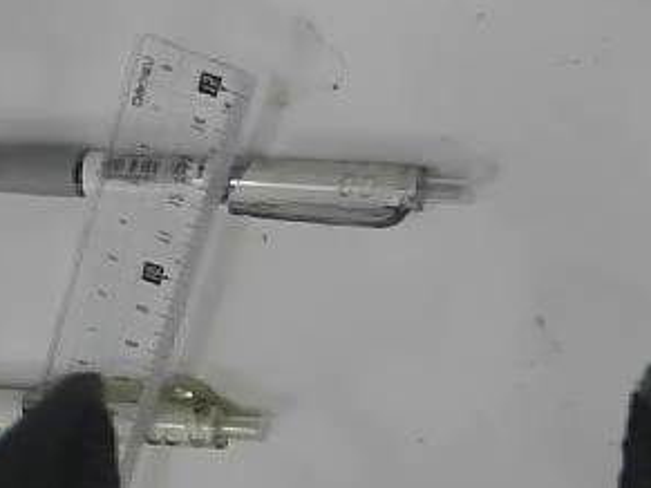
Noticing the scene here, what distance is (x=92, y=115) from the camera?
27.4 centimetres

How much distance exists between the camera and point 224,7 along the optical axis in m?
0.26

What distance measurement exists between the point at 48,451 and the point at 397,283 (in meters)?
0.18

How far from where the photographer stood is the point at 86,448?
107 millimetres

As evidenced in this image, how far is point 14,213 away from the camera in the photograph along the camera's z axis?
28.7 centimetres

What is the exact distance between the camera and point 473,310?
27.0 cm

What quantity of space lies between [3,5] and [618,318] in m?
0.17

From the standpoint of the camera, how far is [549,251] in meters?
0.26

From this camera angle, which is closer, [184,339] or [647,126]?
[647,126]

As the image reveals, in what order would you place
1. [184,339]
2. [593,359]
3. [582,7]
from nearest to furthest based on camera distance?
[582,7]
[593,359]
[184,339]

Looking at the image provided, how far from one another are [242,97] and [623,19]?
9.1 cm

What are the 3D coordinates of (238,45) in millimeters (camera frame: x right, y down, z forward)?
(-21, -47, 261)

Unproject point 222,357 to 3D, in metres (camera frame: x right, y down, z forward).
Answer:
(-0.027, 0.029, 0.289)

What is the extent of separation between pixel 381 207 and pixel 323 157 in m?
0.02

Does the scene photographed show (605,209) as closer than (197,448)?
Yes

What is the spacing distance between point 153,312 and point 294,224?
0.04m

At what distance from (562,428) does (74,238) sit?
5.19 inches

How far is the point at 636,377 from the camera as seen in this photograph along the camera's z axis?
0.875ft

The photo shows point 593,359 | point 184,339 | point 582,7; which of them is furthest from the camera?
point 184,339

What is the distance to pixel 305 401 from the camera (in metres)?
0.29

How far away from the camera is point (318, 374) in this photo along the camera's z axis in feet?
0.93

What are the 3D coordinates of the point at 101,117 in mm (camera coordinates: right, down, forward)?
(-56, -32, 274)

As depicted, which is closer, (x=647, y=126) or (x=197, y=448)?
(x=647, y=126)
